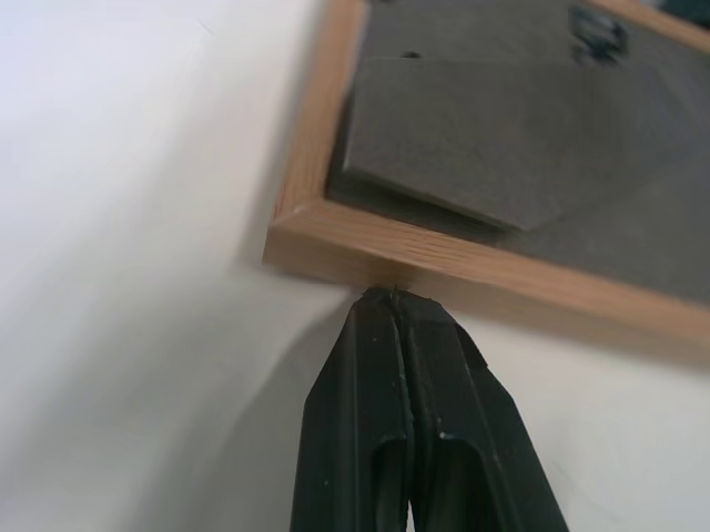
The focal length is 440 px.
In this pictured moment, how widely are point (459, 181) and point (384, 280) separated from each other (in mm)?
27

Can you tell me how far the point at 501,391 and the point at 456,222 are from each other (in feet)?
0.134

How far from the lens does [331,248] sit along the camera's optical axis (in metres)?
0.084

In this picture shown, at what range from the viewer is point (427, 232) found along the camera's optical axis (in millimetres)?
90

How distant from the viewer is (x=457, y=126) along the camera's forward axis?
0.099 meters

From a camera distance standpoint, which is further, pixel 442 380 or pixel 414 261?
pixel 414 261

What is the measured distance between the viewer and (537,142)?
10.9 cm

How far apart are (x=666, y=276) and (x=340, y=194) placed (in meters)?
0.088

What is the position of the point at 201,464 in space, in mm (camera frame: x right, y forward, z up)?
(-32, 87, -40)

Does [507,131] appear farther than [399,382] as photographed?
Yes

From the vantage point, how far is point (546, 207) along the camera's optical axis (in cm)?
10.2

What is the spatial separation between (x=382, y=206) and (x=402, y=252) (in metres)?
0.010

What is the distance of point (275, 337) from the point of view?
0.327 feet

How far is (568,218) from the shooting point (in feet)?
0.346

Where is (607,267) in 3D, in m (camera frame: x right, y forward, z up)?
(0.060, 0.105, 0.000)

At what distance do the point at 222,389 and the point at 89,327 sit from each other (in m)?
0.031

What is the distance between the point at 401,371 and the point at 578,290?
5.6 centimetres

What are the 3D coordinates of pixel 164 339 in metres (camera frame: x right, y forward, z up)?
(-0.042, 0.094, -0.016)

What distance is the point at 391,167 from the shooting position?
0.088 meters

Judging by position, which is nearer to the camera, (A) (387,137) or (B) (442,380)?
(B) (442,380)

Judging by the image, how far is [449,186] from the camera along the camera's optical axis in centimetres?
9.2
